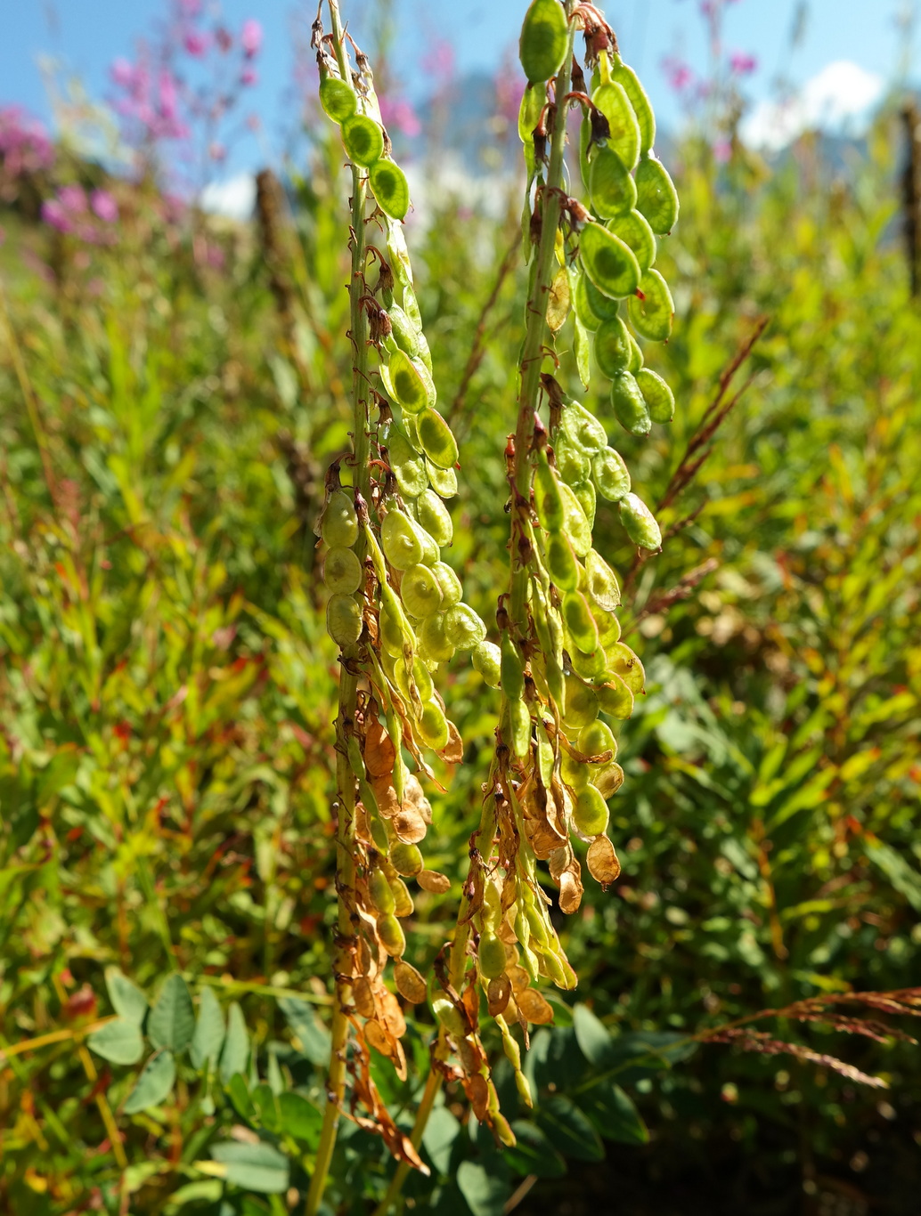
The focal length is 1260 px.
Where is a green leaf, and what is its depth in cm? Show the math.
Pixel: (233, 1045)
Opposite edges: (228, 1083), (236, 1002)
Span in pixels = sqrt((236 - 228)^2 + (1083 - 1002)^2) = 81 px
True span: about 1.6 cm
Distance from the camera = focal length * true span / span in pixels = 1260 * 1.6 / 81 = 24.9 cm
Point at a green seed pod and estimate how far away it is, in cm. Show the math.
Pixel: (637, 103)
Opposite edges: (622, 62), (651, 146)
Span in pixels = sqrt((651 - 622)^2 + (146 - 62)^2) = 89 px
True span: about 1.1 cm
Distance from the camera = focal length * true span / span in pixels = 1260 * 1.1 / 89 = 15.6 cm
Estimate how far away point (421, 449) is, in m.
0.174
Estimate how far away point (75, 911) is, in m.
0.320
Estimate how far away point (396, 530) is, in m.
0.170
